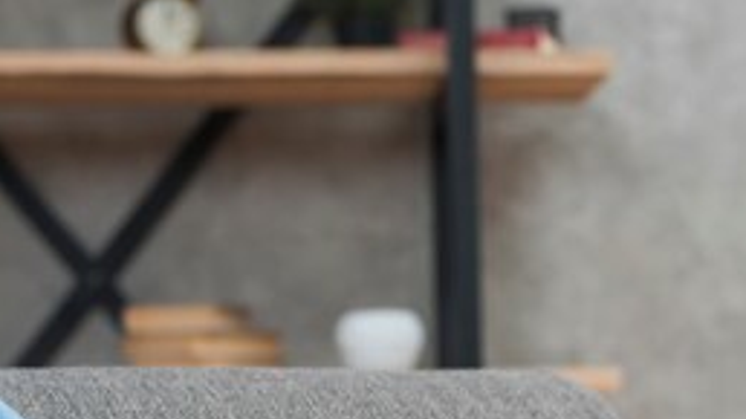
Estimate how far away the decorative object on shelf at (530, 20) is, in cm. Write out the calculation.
Opposite edges: (503, 10), (562, 25)
Physical size ≈ 9.2 cm
Apparent size = sqrt((562 - 503)^2 + (25 - 10)^2) = 61 px
Focal length ≈ 2210 px
Depth = focal length * physical size / apparent size = 2210 * 9.2 / 61 = 333.3 cm
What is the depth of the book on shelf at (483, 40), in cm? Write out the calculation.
Opposite edges: (396, 37), (556, 39)
Physical size ≈ 23.5 cm
Apparent size = sqrt((556 - 396)^2 + (39 - 37)^2) = 160 px
Depth = focal length * physical size / apparent size = 2210 * 23.5 / 160 = 324.6 cm
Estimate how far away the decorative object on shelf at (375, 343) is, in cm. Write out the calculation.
Opposite edges: (334, 338), (426, 338)
Physical size ≈ 13.7 cm
Apparent size = 426 - 334 = 92 px
Depth = focal length * physical size / apparent size = 2210 * 13.7 / 92 = 329.1 cm
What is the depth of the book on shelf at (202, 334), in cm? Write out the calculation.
Opposite edges: (121, 336), (279, 337)
Physical size ≈ 22.7 cm
Apparent size = sqrt((279 - 121)^2 + (337 - 336)^2) = 158 px
Depth = focal length * physical size / apparent size = 2210 * 22.7 / 158 = 317.5 cm
